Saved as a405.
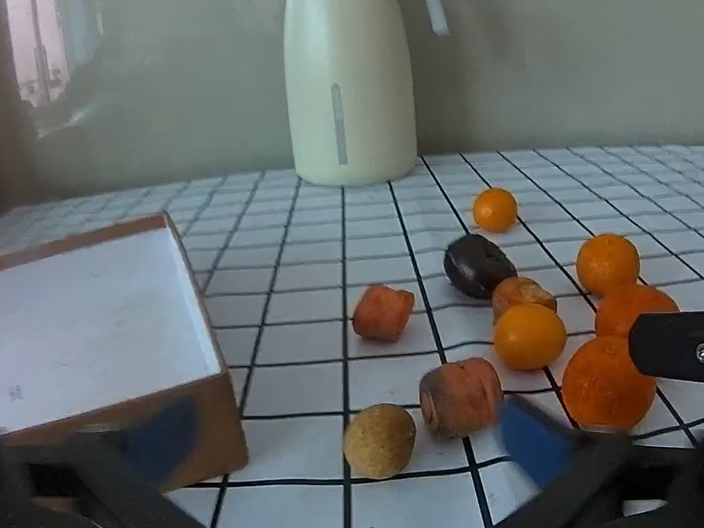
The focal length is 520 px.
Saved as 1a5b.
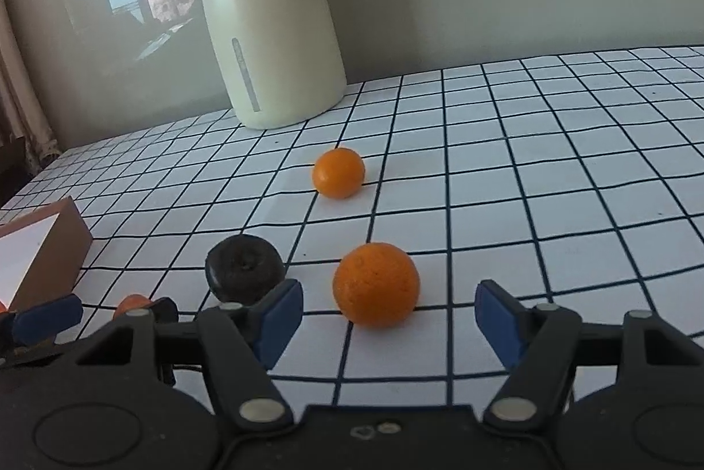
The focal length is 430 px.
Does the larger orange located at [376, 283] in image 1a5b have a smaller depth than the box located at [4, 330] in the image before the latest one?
yes
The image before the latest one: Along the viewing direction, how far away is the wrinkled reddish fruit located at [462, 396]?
187 mm
